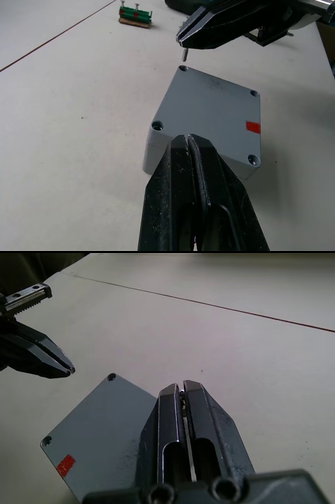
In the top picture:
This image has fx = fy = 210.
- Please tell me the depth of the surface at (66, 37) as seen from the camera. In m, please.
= 0.263
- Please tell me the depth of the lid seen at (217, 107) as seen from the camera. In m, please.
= 0.154
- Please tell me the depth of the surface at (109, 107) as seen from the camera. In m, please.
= 0.204
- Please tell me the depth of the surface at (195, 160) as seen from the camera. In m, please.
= 0.073
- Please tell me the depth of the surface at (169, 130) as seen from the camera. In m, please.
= 0.131
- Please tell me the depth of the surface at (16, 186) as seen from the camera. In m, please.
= 0.142
